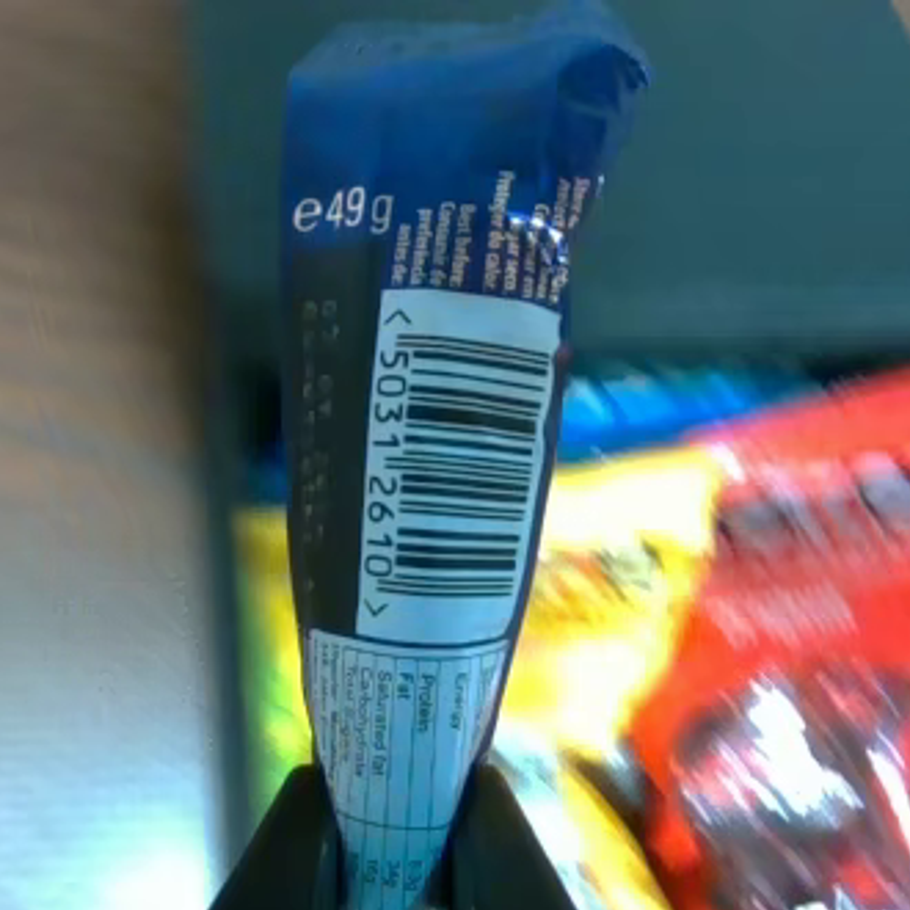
- How about the barcode near (464, 346), does it exceed 3 centimetres across?
- No
- Work out how long the barcode near (464, 346) is. Answer in centimeters.
- ~3.0 centimetres
- Give the depth of the barcode near (464, 346) relative to the camera. Answer in centimeters.
- ~7.7 centimetres
